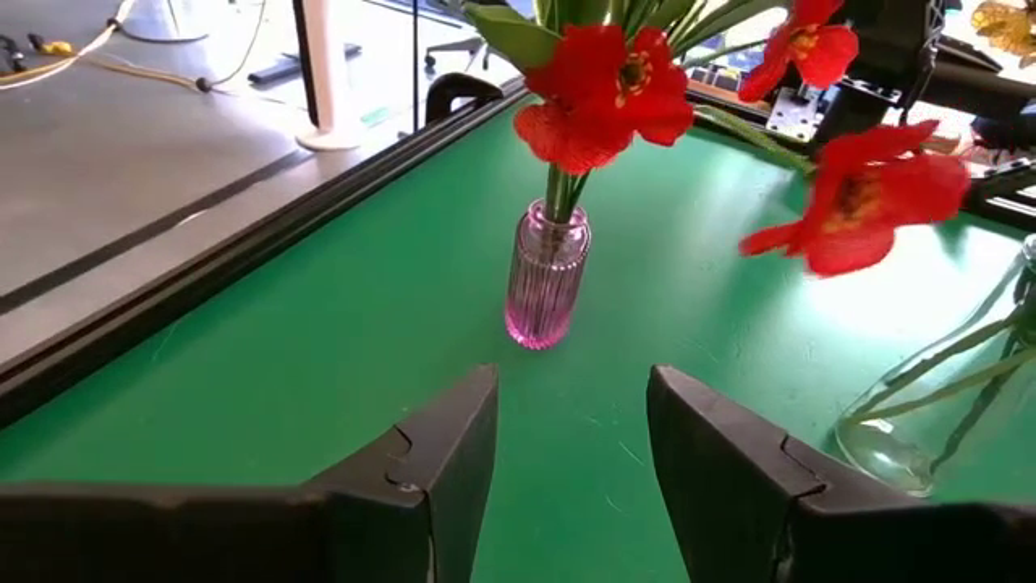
> distance camera the small ribbed pink vase
about 292 mm
> Not the length, the width: how wide is the small ribbed pink vase?
about 40 mm
